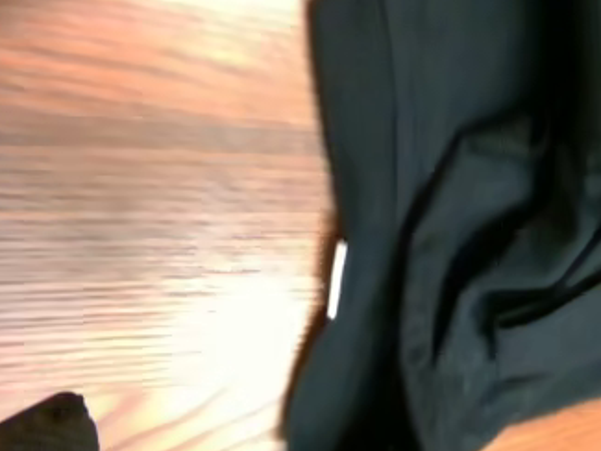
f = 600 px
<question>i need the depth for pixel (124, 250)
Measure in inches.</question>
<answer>Along the camera's viewing axis, pixel (124, 250) is 6.7 inches out.</answer>
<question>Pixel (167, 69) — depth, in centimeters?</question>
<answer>In this image, the depth of pixel (167, 69) is roughly 15.0 centimeters.</answer>
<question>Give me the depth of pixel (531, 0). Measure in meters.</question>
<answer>From where the picture was taken, pixel (531, 0) is about 0.162 meters away.</answer>
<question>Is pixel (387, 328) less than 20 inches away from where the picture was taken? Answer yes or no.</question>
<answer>Yes.</answer>
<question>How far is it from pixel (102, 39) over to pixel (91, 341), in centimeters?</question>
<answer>Measured point to point, pixel (102, 39) and pixel (91, 341) are 8.5 centimeters apart.</answer>
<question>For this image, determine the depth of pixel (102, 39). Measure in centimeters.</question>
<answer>The estimated depth of pixel (102, 39) from the camera is 14.3 centimeters.</answer>
